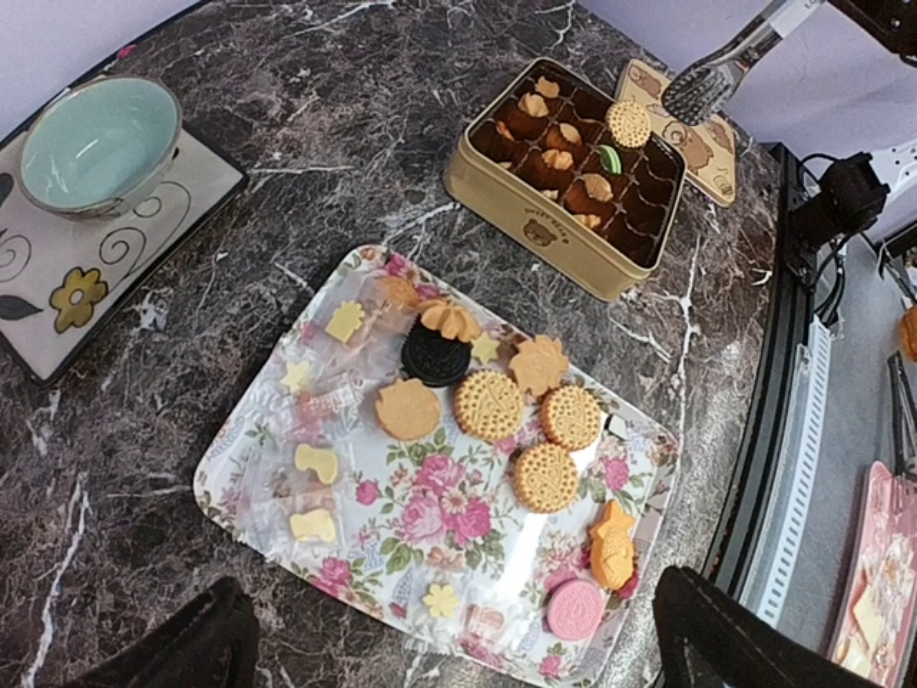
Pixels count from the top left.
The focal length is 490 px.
Input: Given that the floral tray at (427, 512) won't move, must the gold tin at (616, 257) go left or right to reach it?
Output: left
Input: Moving the gripper 0.3 m ahead, are its fingertips carried past the floral tray at (427, 512)? Reply YES or NO.
Output: YES
Input: Using the gold tin at (616, 257) as the anchor, which vertical direction in the image is the floral tray at (427, 512)? Answer up or down.
Output: down
